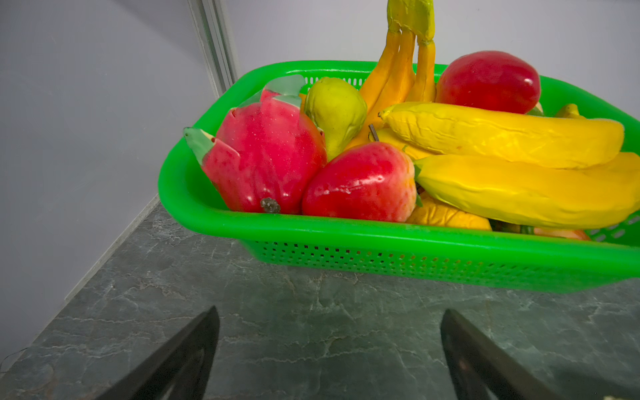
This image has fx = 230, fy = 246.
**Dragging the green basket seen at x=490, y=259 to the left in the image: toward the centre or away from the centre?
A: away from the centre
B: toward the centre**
B: toward the centre

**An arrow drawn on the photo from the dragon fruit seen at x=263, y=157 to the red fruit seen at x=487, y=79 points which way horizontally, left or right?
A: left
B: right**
B: right

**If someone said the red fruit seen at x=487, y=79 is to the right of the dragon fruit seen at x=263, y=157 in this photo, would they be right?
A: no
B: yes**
B: yes

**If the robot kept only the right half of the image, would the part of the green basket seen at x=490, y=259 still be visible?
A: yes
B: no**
A: yes

